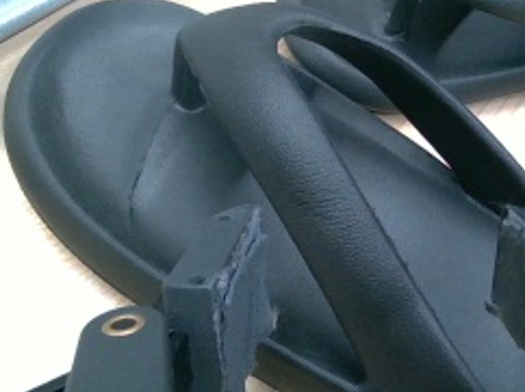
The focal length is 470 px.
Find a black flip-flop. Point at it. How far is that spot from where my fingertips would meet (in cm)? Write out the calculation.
Where the fingertips would meet: at (376, 242), depth ≈ 11.2 cm
Black flip-flop: at (170, 128), depth ≈ 17.2 cm
Ahead = object depth - fingertip depth = 17.2 - 11.2 = 6.0 cm
Right of the fingertips ≈ -7.0 cm
Down from the fingertips ≈ -4.1 cm
Distance = √(ahead² + right² + down²) = √(6.0² + (-7.0)² + (-4.1)²) = 10.1 cm
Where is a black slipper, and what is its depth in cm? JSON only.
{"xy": [504, 33], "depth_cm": 26.2}
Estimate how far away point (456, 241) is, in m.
0.183
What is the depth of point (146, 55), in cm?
18.4
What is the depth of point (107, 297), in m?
0.155
